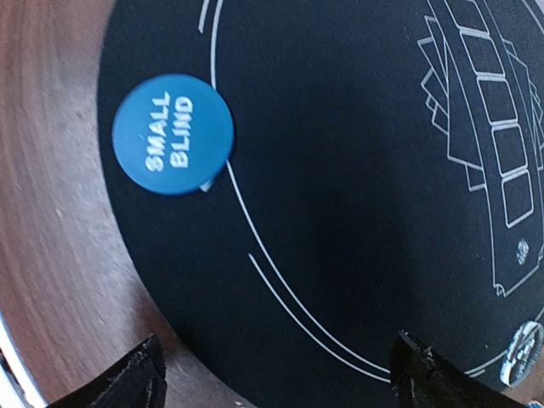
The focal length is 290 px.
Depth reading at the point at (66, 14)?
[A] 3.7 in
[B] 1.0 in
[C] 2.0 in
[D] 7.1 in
[A] 3.7 in
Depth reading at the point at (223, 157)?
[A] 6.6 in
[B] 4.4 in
[B] 4.4 in
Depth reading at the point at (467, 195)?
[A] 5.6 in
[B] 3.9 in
[A] 5.6 in
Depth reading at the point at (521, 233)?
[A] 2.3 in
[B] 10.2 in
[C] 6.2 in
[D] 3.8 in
[C] 6.2 in
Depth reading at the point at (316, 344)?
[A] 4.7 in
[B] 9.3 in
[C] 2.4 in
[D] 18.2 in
[A] 4.7 in
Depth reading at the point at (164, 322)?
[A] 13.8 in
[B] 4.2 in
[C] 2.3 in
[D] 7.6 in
[B] 4.2 in
